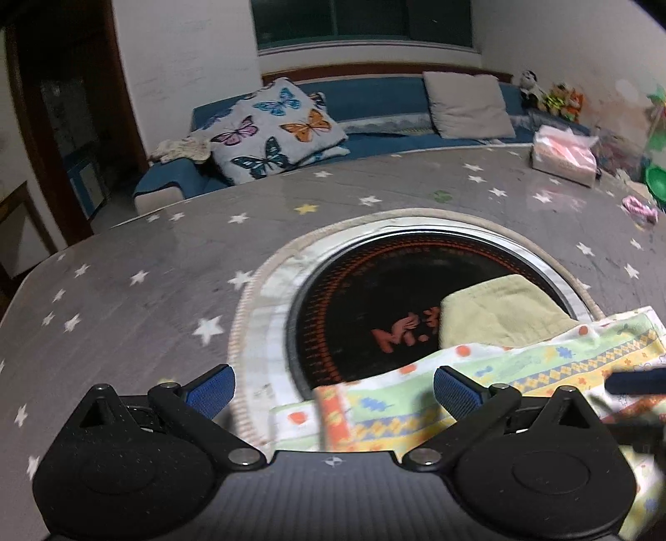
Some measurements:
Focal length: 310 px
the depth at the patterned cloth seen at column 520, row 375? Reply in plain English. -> The distance from the camera to the patterned cloth seen at column 520, row 375 is 0.156 m.
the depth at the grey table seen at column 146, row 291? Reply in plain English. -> The distance from the camera to the grey table seen at column 146, row 291 is 0.277 m.
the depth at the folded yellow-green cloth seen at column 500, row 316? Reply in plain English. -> The distance from the camera to the folded yellow-green cloth seen at column 500, row 316 is 0.211 m.
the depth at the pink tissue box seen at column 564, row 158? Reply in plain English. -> The distance from the camera to the pink tissue box seen at column 564, row 158 is 0.381 m.
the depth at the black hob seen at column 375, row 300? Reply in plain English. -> The distance from the camera to the black hob seen at column 375, row 300 is 0.246 m.
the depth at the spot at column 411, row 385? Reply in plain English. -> The distance from the camera to the spot at column 411, row 385 is 0.164 m.
